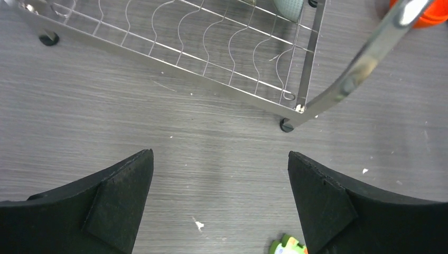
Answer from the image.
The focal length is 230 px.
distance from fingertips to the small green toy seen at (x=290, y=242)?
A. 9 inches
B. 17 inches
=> A
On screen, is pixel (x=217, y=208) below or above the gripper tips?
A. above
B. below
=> B
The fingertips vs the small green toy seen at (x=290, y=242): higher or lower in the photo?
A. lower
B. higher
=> B
